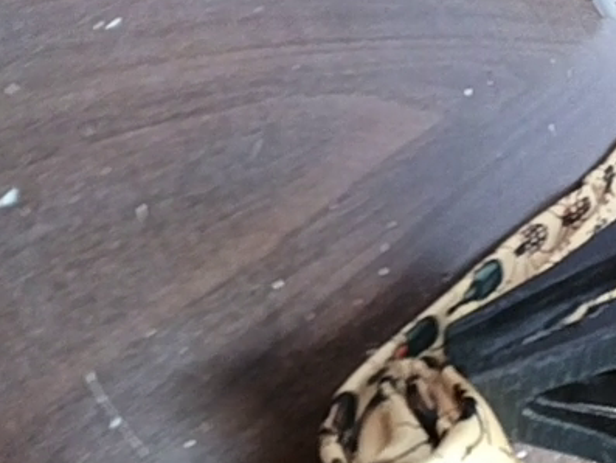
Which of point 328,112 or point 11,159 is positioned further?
point 328,112

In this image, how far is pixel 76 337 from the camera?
8.7 centimetres

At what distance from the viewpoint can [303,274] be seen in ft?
0.393

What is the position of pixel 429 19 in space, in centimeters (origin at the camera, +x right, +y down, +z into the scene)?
(4.4, -8.2, 18.7)

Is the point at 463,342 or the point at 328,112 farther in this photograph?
the point at 328,112

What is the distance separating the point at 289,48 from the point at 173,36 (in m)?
0.034

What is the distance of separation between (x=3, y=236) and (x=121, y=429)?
0.041m

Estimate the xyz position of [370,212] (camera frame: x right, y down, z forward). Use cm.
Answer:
(1.6, -0.5, 13.8)

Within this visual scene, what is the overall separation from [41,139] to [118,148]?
0.053 feet

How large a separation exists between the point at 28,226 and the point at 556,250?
173 millimetres

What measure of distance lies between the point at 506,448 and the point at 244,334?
0.057m

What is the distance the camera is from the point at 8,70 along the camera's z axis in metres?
0.092

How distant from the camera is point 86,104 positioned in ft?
0.329

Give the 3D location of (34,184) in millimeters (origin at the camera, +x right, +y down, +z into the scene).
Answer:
(-52, -10, 90)

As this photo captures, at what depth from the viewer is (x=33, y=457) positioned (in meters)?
0.075

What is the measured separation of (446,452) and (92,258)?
0.071 m

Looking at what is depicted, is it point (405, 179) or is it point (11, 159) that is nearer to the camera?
point (11, 159)

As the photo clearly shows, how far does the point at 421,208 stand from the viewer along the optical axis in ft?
0.494

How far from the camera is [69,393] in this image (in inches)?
3.26

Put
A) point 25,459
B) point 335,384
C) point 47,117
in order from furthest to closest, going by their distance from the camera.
point 335,384, point 47,117, point 25,459

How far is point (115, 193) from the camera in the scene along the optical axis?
0.099 meters

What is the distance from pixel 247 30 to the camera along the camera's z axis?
0.131m

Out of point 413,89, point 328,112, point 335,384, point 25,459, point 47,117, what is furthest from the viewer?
point 413,89
